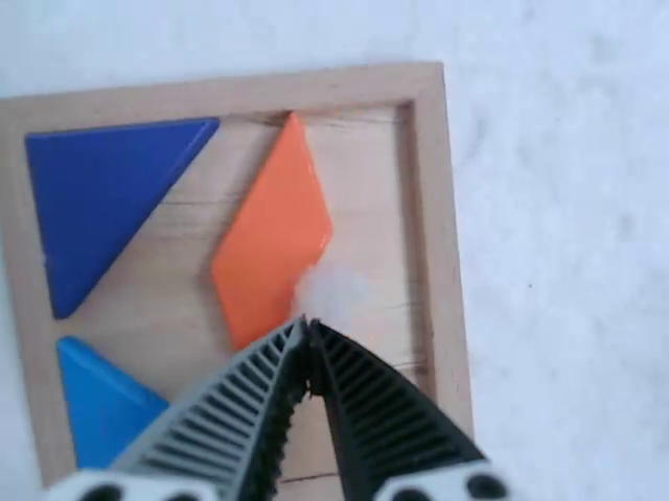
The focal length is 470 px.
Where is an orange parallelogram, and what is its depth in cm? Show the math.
Location: (269, 237)
Edges: (234, 215), (318, 260)
Apparent size = √((318 - 234)² + (260 - 215)²) = 95 px
Real size ≈ 2.7 cm
Distance from the camera = focal length × real size / apparent size = 470 × 2.7 / 95 = 13.4 cm
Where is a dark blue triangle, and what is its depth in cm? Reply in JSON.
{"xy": [99, 193], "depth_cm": 12.5}
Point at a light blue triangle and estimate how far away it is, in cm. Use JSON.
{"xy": [99, 401], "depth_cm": 12.9}
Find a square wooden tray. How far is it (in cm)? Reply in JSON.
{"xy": [431, 208], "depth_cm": 13.9}
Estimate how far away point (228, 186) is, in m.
0.13
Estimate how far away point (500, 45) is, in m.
0.14
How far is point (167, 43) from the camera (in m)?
0.13
